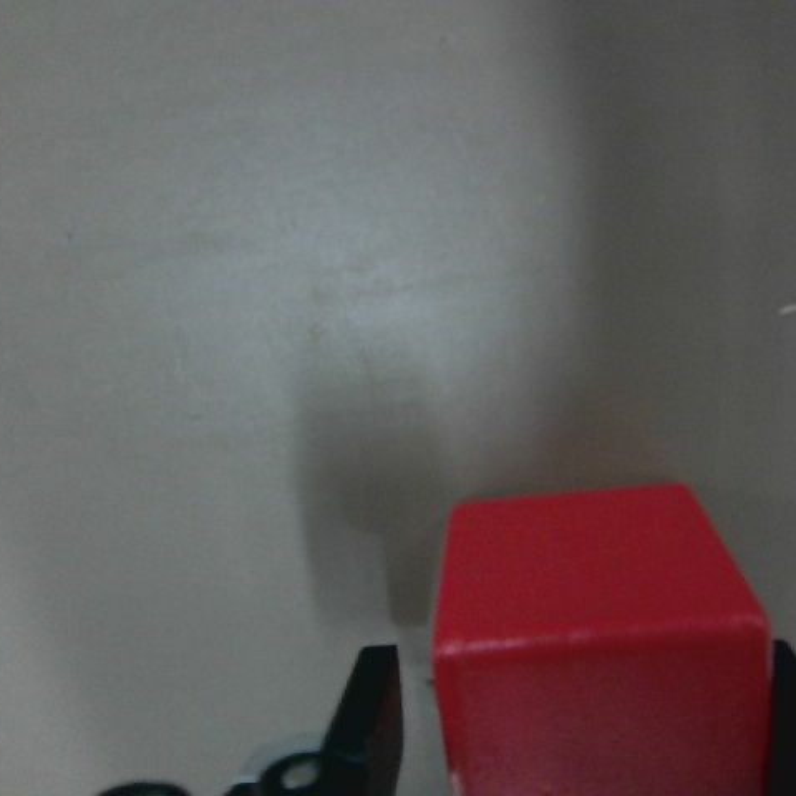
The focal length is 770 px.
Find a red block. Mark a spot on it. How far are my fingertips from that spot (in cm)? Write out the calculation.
Where the fingertips would meet: at (569, 676), depth ≈ 16.0 cm
Red block: at (602, 639), depth ≈ 11.5 cm
Ahead = object depth - fingertip depth = 11.5 - 16.0 = -4.5 cm
Right of the fingertips ≈ 0.2 cm
Down from the fingertips ≈ -2.2 cm
Total distance = √(ahead² + right² + down²) = √((-4.5)² + 0.2² + (-2.2)²) = 5.0 cm
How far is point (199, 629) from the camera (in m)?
0.170
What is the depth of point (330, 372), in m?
0.153
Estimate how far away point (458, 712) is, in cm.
11.8
